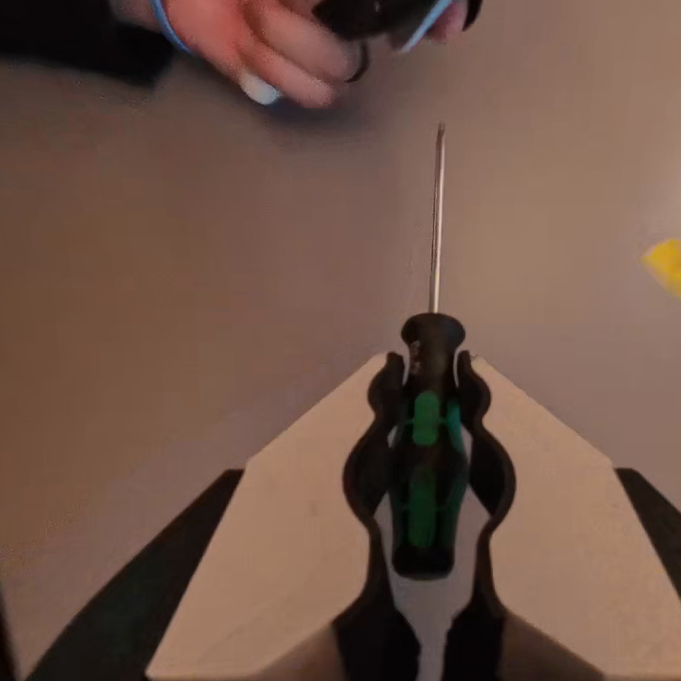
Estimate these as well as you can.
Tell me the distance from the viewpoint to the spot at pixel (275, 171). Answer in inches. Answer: The depth is 12.3 inches.
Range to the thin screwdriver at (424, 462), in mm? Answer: Approximately 126 millimetres.
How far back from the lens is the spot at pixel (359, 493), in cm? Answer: Around 9.4 centimetres.
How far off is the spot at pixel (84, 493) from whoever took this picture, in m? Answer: About 0.232 metres from the camera.
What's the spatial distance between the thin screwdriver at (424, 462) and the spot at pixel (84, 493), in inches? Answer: About 6.4 inches, straight-line.
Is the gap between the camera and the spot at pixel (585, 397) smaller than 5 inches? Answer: No.
